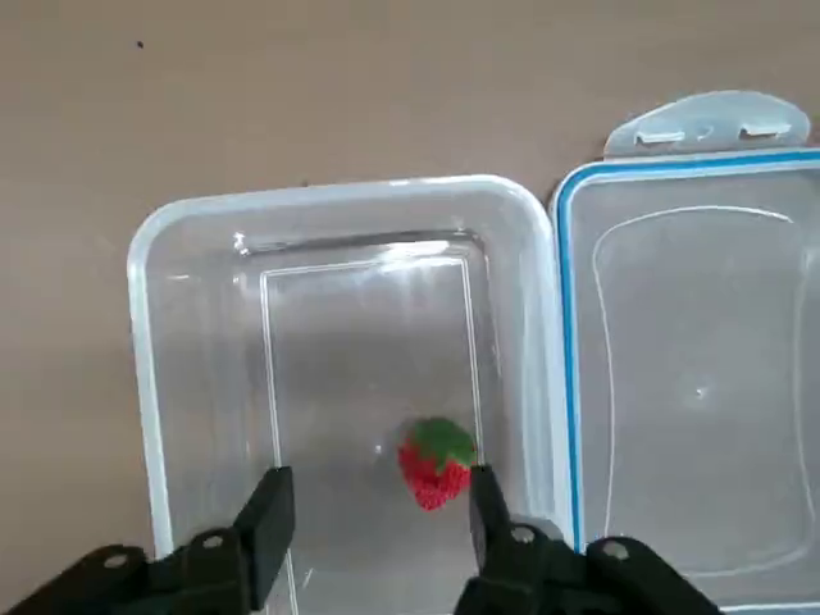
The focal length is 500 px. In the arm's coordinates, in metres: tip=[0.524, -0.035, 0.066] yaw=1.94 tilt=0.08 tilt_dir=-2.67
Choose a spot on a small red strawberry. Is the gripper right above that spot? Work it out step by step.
Small red strawberry: pixel (434, 470)
Where the gripper would land: (393, 429)
Gap right in the picture ~ 0.017 m
Gap up in the picture ~ -0.012 m
Picture right, in the arm's axes = (cos(yaw), sin(yaw)) = (cos(1.94), sin(1.94)) = (-0.361, 0.933)
Picture up, in the arm's axes = (-sin(yaw), cos(yaw)) = (-0.933, -0.361)
Move = gap right * picture right + gap up * picture up = 0.017 * (-0.361, 0.933) + (-0.012) * (-0.933, -0.361) = (0.005, 0.020) m
Target = tip + move = (0.524, -0.035) + (0.005, 0.020) = (0.529, -0.015) m
Distance to move = sqrt(0.005**2 + 0.020**2) = 0.021 m
Lined up (within 0.02 m)? 0.021 >= 0.02, so no
